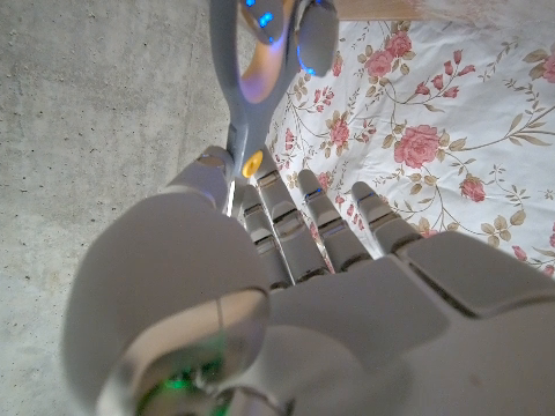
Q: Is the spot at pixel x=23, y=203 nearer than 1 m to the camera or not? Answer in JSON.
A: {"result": true}
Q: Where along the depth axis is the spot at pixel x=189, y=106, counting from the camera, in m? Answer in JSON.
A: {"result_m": 0.781}
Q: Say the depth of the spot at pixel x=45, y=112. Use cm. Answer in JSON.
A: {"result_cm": 56.6}
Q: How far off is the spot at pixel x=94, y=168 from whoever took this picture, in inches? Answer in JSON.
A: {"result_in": 26.2}
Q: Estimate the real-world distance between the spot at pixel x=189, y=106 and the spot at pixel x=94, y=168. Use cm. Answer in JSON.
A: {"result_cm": 30.0}
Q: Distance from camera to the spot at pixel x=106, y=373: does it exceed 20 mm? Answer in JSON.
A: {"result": true}
